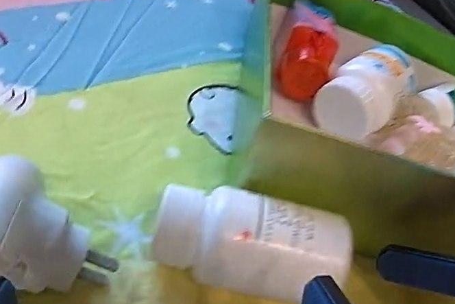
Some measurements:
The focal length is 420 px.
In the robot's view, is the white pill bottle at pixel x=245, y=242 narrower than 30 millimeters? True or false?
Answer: false
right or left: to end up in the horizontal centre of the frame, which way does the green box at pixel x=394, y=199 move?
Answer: left
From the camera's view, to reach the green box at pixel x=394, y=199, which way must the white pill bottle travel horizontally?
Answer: right
